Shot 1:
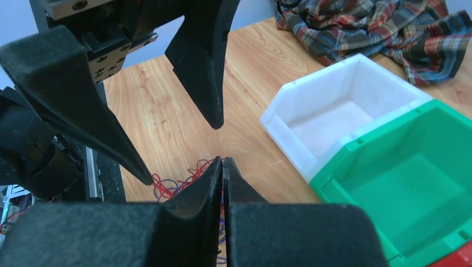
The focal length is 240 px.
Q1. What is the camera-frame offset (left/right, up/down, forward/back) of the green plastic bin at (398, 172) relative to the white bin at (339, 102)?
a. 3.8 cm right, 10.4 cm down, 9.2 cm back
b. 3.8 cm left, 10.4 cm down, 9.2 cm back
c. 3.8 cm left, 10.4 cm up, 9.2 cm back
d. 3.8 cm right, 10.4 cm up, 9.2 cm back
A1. a

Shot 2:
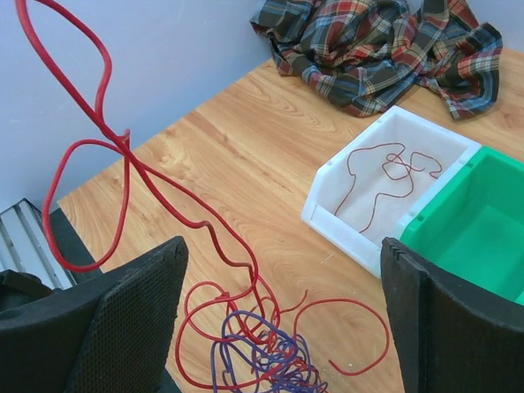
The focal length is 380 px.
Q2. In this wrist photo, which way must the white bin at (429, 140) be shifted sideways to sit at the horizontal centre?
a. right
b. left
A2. b

